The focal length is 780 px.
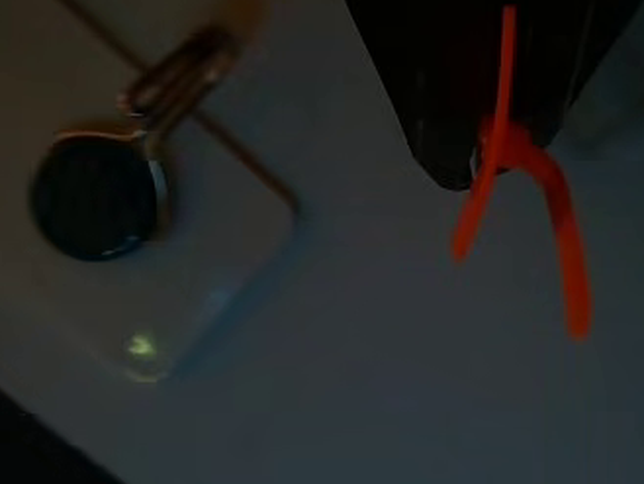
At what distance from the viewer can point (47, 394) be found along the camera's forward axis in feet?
0.480

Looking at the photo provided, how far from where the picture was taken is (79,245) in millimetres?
133

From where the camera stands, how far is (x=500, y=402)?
0.135m

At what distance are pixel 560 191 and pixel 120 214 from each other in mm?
73

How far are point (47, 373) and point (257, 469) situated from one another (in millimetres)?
42

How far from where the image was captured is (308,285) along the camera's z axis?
0.444 ft

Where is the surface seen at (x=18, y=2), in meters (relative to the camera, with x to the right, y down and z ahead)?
(-0.048, -0.038, 0.131)

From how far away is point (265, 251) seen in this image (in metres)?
0.134

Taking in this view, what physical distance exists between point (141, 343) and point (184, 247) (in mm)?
20

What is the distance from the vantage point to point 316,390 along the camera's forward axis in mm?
140

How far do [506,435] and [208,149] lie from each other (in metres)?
0.072

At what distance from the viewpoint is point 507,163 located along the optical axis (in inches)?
3.26

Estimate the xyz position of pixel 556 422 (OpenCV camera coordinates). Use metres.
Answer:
(0.042, 0.032, 0.134)

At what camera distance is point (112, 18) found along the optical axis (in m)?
0.130
